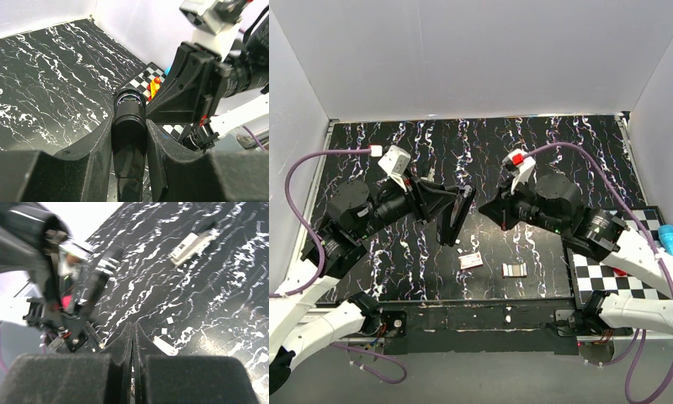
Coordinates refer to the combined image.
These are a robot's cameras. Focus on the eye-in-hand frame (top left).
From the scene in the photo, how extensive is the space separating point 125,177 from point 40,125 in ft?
1.36

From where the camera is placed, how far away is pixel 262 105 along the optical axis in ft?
1.46

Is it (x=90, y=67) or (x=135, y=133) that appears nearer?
(x=135, y=133)

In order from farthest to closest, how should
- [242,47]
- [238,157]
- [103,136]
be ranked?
[242,47] → [103,136] → [238,157]

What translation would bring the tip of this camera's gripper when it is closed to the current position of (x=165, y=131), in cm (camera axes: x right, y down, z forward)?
(12.9, 8.9, 46.0)

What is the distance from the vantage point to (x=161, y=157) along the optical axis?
0.08 meters

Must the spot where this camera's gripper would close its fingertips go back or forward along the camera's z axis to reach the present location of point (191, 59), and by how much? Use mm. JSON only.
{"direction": "forward", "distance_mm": 42}

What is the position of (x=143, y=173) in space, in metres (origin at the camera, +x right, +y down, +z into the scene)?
(0.010, 0.061, 0.141)

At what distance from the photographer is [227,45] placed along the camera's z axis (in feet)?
0.59

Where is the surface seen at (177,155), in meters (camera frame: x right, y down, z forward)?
(0.019, 0.022, 0.068)

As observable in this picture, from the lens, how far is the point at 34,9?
645 mm

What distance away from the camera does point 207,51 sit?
0.20 m

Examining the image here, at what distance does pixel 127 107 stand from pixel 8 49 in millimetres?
649

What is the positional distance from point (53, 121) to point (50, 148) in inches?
3.27

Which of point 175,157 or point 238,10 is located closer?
point 175,157

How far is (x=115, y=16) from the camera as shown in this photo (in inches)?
33.24

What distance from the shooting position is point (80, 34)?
781 mm

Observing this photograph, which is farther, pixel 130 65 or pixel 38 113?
pixel 130 65

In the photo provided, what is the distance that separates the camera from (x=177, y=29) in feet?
2.32

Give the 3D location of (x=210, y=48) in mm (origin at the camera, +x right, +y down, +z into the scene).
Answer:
(94, -64, 194)

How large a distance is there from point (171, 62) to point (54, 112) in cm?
56.4

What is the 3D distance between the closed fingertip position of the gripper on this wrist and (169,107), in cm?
9.3

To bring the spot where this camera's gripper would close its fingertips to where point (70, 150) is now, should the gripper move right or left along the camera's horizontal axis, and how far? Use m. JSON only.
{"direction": "left", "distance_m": 0.026}

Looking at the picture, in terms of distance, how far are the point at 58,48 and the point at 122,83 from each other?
302 mm

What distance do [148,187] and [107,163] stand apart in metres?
0.43

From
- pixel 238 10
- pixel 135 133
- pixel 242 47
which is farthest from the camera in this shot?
pixel 242 47

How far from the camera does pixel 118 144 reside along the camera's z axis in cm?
12.7
